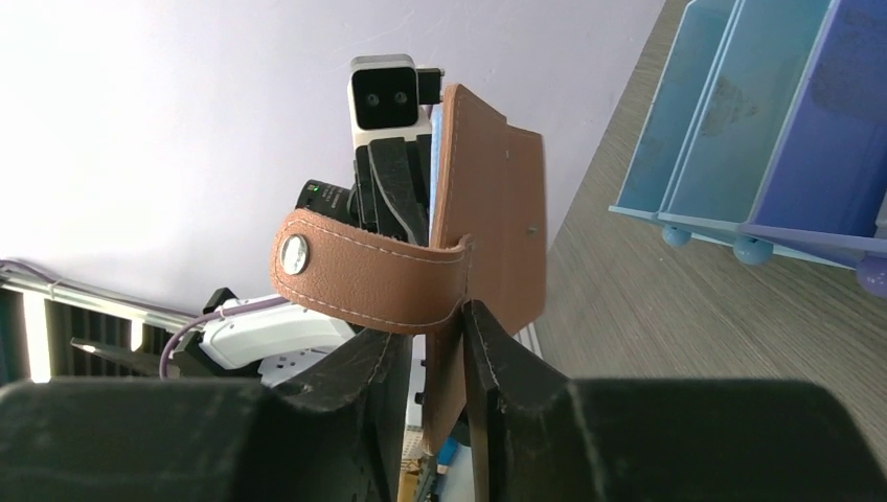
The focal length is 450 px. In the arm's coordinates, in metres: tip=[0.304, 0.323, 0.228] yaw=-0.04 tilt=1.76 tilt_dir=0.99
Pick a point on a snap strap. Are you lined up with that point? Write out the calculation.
Snap strap: at (366, 274)
Where the gripper would land if lowered vertically: right of the picture
Offset right in the picture ≈ 0.020 m, after correcting for the viewing angle (in raw pixels, the point is left of the landing spot)
Offset up in the picture ≈ -0.041 m
Picture right, in the arm's axes = (cos(yaw), sin(yaw)) = (cos(-0.04), sin(-0.04)) = (0.999, -0.040)
Picture up, in the arm's axes = (-sin(yaw), cos(yaw)) = (0.040, 0.999)
Move = offset right × picture right + offset up × picture up = 0.020 × (0.999, -0.040) + (-0.041) × (0.040, 0.999) = (0.018, -0.042) m
Goal = tip + move = (0.304, 0.323) + (0.018, -0.042) = (0.322, 0.281) m
Length of the move = √(0.018² + (-0.042)²) = 0.046 m
Lined up (within 0.02 m)? 0.046 ≥ 0.02, so no
